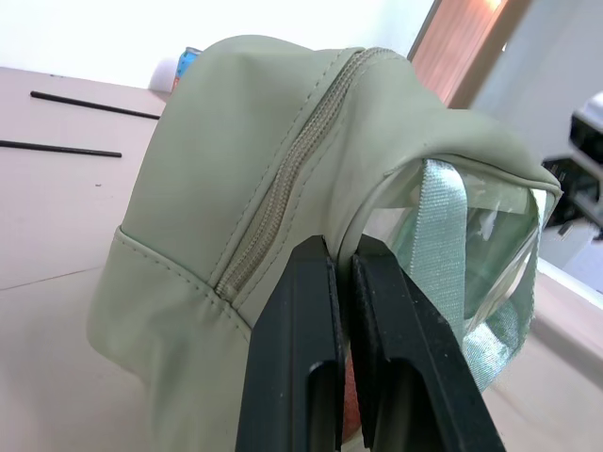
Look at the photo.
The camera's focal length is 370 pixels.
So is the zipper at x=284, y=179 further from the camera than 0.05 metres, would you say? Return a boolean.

True

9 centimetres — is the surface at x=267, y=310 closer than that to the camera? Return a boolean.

True

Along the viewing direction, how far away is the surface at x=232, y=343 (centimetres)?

11.5 centimetres

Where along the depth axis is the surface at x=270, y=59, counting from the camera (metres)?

0.120 metres

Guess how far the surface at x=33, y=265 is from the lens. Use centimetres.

22.1 centimetres

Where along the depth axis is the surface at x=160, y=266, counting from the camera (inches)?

5.2 inches

